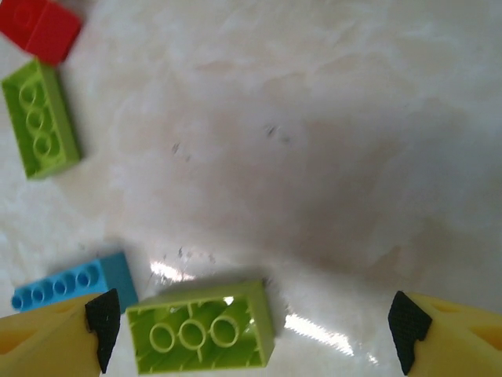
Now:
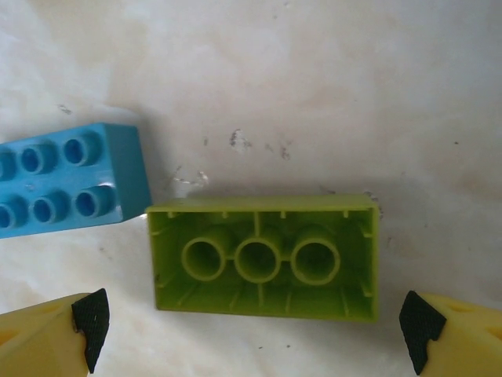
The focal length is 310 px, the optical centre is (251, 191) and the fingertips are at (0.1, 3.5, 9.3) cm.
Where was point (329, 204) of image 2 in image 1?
[223, 295]
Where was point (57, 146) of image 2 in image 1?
[74, 276]
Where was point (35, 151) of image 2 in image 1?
[62, 281]
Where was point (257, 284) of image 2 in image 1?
[196, 350]
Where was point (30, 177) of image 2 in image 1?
[60, 296]
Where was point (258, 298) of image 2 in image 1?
[198, 360]
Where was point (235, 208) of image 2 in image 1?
[176, 303]
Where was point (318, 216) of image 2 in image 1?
[221, 302]
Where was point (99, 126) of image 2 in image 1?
[96, 261]
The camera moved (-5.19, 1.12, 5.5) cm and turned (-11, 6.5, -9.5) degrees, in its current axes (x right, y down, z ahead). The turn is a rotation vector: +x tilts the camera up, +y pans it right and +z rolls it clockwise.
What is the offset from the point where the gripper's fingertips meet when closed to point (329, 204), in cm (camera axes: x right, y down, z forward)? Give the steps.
Match in image 1: (223, 295)
Lens distortion: small
Without the rotation = (223, 295) rotated by (11, -6.5, 9.5) degrees = (177, 225)
Disparity in x = 177 - 329 = -152 px
Pixels from centre = 177 - 251 = -74 px
Depth = (focal length · move right - pixels from centre · move ahead) / disparity = (310 · (-5.19) - (-74) · 5.5) / (-152) = (-1608.9 - (-407)) / (-152) = -1201.9 / (-152) = 7.9 cm
Right of the camera = (x - centre x) · depth / focal length = (329 - 251) · 7.9 / 310 = 2.0 cm
Down from the camera = (y - centre y) · depth / focal length = (204 - 191) · 7.9 / 310 = 0.3 cm
From the fingertips = (right, down, depth) - fingertips = (2.0, 0.3, 7.9) - (0.1, 3.5, 9.3) = (1.9, -3.2, -1.4) cm
Between the fingers? no
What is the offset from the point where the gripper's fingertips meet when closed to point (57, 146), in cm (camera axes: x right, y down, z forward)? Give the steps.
Match in image 1: (74, 276)
Lens distortion: small, but the parallax is too slight for a reliable depth
Depth by eye ≈ 9.8 cm
Right of the camera = (x - centre x) · depth / focal length = (57 - 251) · 9.8 / 310 = -6.1 cm
Down from the camera = (y - centre y) · depth / focal length = (146 - 191) · 9.8 / 310 = -1.4 cm
From the fingertips = (right, down, depth) - fingertips = (-6.1, -1.4, 9.8) - (0.1, 3.5, 9.3) = (-6.2, -4.9, 0.5) cm
Between the fingers? no
